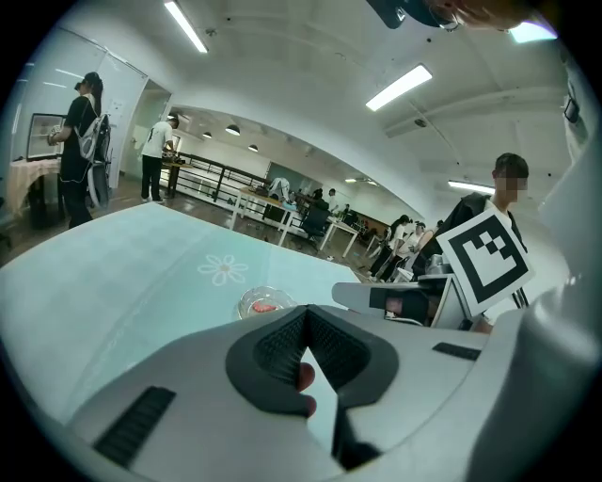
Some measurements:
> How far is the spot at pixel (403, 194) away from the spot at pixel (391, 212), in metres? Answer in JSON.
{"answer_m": 0.977}
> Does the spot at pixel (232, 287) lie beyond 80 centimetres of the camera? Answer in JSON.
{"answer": false}
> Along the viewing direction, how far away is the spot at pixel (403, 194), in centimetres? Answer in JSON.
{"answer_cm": 346.0}
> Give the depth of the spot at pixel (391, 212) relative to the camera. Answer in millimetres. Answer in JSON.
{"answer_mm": 4355}
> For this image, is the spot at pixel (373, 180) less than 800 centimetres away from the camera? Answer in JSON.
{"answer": true}
